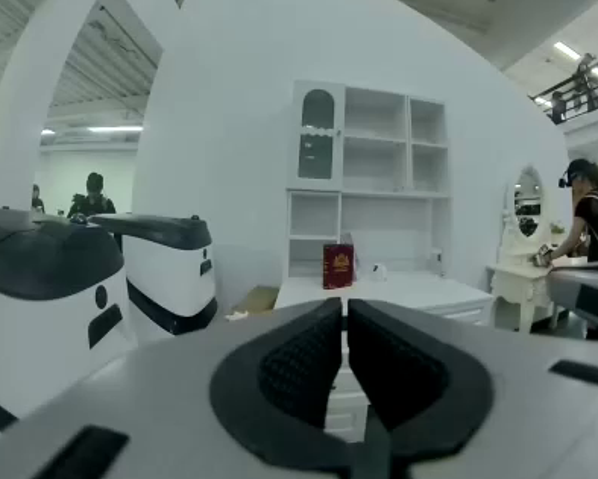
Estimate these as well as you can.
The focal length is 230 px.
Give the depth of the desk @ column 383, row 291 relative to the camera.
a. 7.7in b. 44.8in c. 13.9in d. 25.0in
b
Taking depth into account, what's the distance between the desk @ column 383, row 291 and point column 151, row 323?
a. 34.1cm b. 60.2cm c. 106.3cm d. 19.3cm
c
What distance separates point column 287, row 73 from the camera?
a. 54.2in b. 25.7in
a
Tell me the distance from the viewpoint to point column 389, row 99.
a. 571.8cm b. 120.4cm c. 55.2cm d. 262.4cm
b
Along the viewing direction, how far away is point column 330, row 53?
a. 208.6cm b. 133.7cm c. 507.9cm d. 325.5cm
b
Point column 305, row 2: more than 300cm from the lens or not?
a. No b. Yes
a
